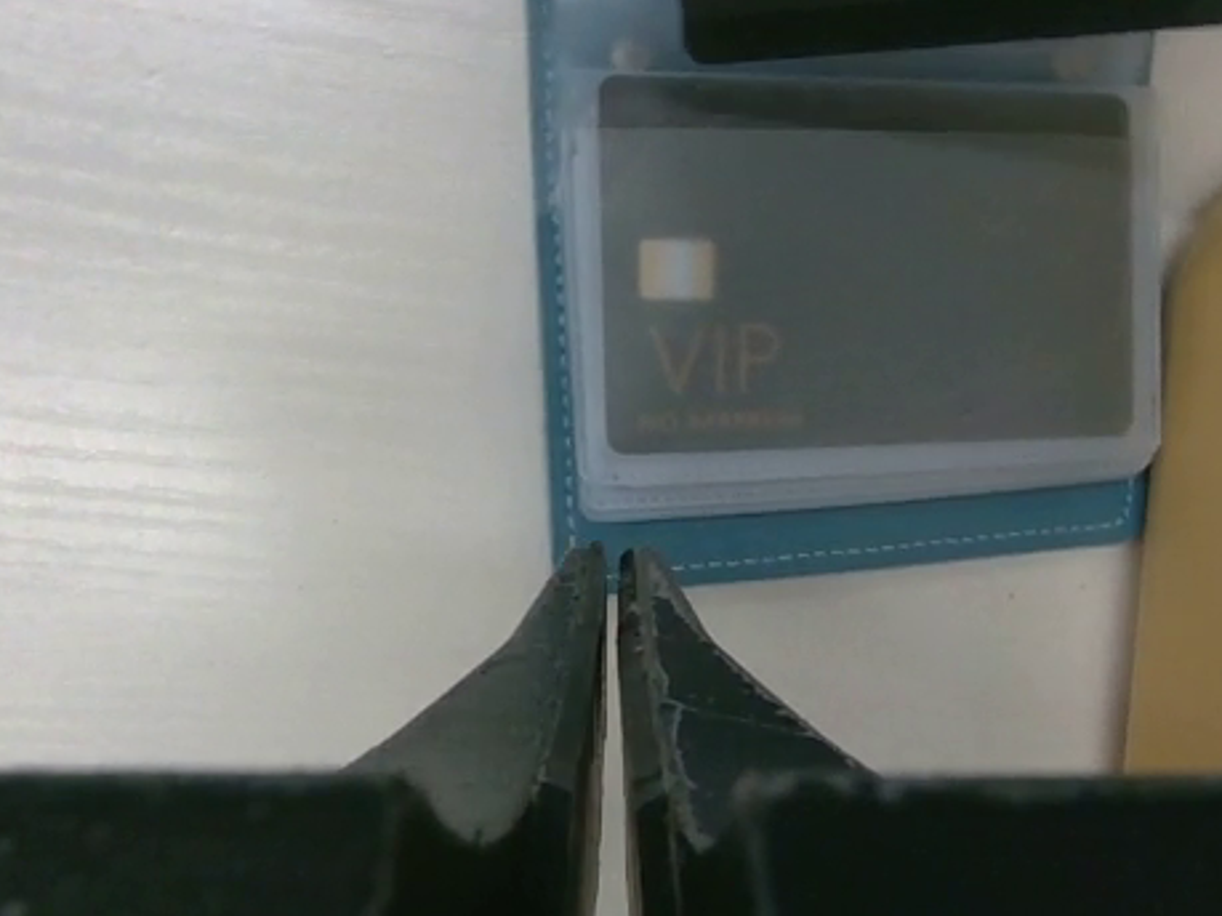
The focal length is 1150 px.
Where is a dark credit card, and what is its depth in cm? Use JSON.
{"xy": [938, 302], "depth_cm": 17.2}
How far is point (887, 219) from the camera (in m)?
0.17
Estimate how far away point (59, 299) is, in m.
0.16
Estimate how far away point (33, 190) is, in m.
0.16
